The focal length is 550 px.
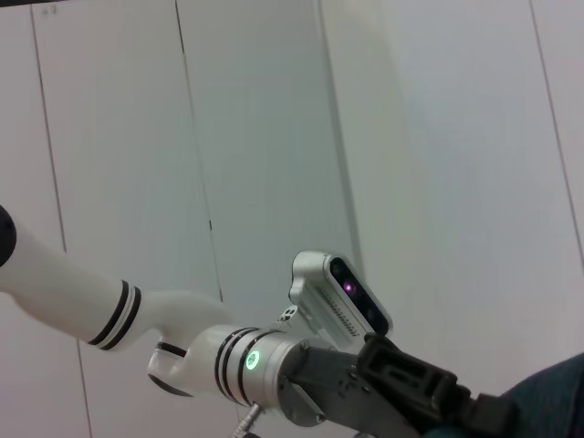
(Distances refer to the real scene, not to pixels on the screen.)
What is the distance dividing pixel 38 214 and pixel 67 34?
473 millimetres

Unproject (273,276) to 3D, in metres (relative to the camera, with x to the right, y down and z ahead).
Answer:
(-0.064, 0.144, 1.412)

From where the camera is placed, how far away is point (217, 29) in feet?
4.792

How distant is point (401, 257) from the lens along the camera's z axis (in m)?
1.160

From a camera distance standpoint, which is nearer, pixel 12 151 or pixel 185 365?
pixel 185 365

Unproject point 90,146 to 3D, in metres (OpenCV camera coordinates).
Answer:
(-0.528, -0.189, 1.418)

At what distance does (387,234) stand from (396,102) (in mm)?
302

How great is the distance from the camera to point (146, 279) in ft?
4.575

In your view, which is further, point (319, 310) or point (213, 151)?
point (213, 151)

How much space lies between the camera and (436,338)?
106.8 cm

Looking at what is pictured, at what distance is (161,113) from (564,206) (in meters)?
1.053

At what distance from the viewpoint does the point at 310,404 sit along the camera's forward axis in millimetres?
337

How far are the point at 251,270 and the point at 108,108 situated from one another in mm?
556

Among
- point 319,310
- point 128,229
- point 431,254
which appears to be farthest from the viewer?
point 128,229

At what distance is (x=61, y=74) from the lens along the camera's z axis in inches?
56.33

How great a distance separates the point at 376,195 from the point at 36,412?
96.8 centimetres

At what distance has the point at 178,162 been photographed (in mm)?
1423

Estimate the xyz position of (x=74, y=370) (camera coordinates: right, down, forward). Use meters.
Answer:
(-0.548, 0.366, 1.367)

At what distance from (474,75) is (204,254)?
832mm

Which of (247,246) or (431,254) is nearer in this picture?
(431,254)

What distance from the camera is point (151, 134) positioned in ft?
4.682

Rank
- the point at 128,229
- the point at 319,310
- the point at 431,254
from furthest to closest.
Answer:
the point at 128,229, the point at 431,254, the point at 319,310

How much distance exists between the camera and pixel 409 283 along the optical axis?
114.5 cm
